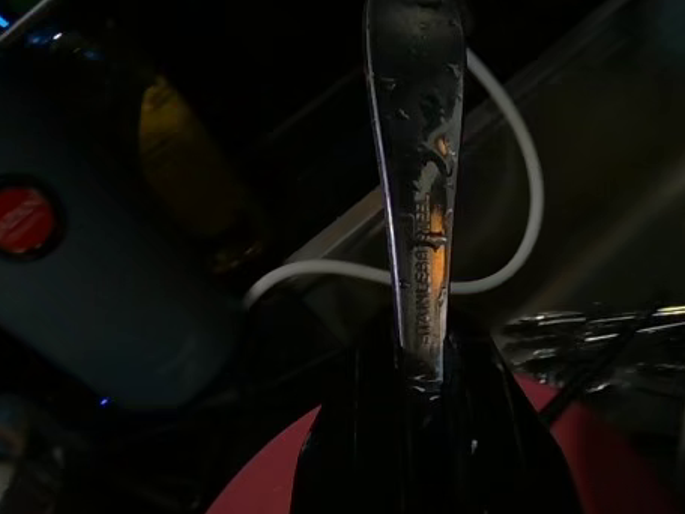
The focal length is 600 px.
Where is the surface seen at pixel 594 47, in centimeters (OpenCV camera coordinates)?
(23.6, -19.7, 54.6)

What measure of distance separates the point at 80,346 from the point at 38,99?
0.150 metres

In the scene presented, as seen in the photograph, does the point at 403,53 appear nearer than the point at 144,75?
Yes

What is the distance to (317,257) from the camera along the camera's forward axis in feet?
1.663

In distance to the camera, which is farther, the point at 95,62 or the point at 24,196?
the point at 95,62

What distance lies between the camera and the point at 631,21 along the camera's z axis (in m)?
0.551

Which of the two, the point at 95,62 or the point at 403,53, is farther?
the point at 95,62

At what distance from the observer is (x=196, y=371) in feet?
1.324

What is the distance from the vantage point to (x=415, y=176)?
0.093 meters

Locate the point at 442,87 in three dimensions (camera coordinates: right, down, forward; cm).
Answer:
(1.6, -2.7, 9.4)

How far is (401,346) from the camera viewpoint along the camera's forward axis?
0.091 metres

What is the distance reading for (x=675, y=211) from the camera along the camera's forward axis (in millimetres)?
573

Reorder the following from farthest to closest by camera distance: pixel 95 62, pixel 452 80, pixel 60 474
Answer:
pixel 95 62 > pixel 60 474 > pixel 452 80

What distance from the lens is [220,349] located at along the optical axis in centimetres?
41.4

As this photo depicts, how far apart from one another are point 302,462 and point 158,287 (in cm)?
33.5

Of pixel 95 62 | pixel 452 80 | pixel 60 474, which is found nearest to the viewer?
pixel 452 80

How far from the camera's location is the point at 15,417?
0.305 m

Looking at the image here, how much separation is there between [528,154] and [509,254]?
0.097 meters

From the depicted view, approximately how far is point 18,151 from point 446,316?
0.316 meters

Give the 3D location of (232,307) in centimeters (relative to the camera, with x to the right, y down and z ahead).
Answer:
(-8.0, 3.7, 43.8)

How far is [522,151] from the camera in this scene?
54.1cm

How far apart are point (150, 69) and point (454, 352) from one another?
1.480 ft

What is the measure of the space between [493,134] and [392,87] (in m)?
0.468
